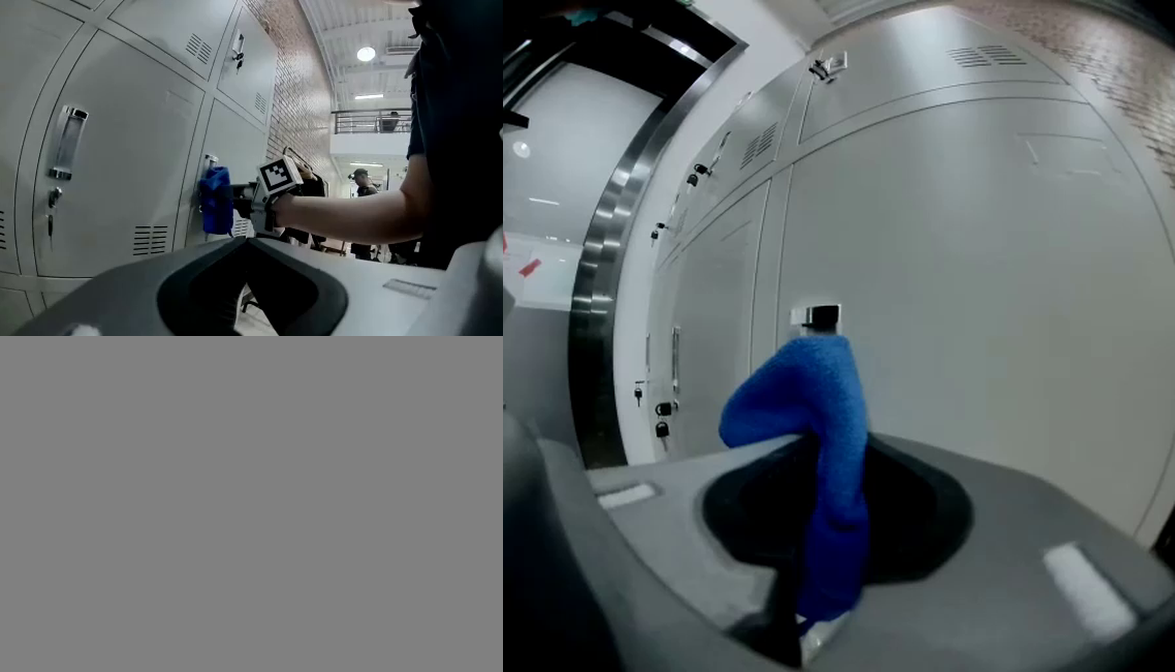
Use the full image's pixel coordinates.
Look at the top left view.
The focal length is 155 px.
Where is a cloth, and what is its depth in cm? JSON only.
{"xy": [216, 202], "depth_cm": 35.4}
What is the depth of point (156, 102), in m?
0.262
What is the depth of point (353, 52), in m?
3.576
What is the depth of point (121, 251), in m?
0.209
